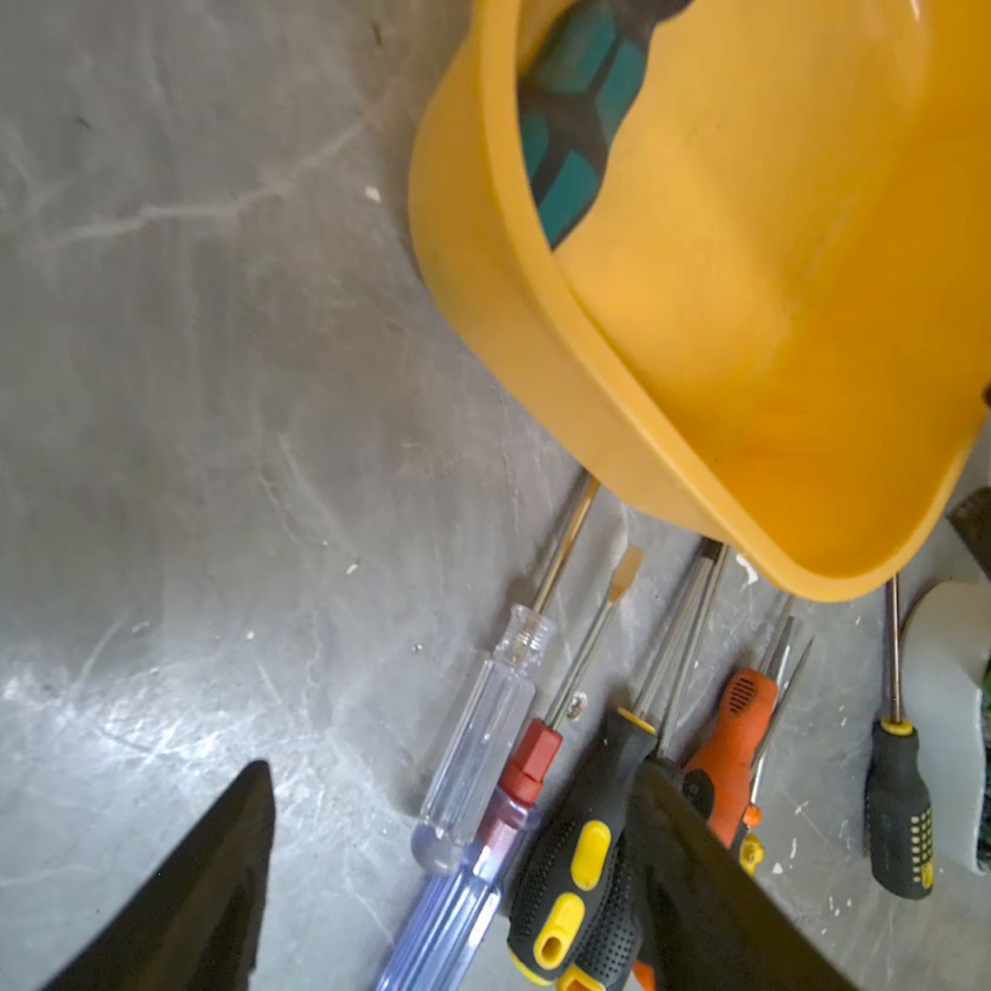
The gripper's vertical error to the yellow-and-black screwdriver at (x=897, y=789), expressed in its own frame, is 19 cm down.
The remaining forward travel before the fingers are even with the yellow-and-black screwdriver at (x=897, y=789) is 13 cm.
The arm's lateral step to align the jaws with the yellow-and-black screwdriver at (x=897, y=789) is 25 cm right.
